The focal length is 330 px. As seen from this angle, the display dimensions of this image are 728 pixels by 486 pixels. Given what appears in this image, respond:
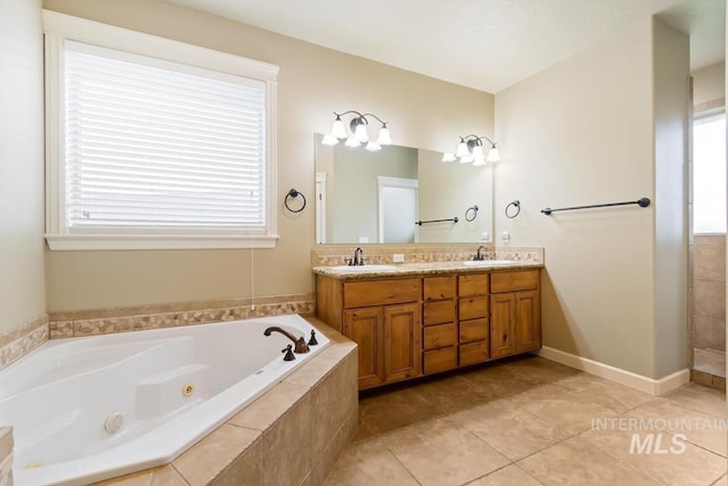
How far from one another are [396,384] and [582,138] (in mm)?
2350

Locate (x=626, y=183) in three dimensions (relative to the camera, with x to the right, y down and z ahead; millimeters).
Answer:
(1842, -419, 2328)

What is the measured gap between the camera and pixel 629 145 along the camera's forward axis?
231 centimetres

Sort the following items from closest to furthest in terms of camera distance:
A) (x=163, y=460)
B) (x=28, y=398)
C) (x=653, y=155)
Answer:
(x=163, y=460) < (x=28, y=398) < (x=653, y=155)

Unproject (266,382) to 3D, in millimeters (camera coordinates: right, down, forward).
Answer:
(-371, 531, 1272)

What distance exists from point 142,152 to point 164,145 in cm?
13

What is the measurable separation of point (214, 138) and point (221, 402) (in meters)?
1.72

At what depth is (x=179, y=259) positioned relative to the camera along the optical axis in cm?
212

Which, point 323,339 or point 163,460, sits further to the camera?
point 323,339

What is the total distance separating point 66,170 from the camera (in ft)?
6.10

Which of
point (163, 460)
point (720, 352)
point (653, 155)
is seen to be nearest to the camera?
point (163, 460)

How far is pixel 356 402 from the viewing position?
5.90 feet

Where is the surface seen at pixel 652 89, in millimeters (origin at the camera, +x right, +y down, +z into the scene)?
(1914, -1019, 2197)

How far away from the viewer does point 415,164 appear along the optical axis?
295 cm

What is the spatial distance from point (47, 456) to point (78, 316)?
2.88 ft

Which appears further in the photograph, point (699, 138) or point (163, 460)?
point (699, 138)

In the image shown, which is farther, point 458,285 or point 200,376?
point 458,285

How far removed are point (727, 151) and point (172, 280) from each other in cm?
264

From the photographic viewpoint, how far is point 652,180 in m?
2.19

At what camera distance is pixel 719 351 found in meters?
2.76

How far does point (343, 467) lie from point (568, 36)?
10.3 feet

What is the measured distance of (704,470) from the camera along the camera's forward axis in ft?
4.86

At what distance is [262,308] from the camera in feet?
7.63
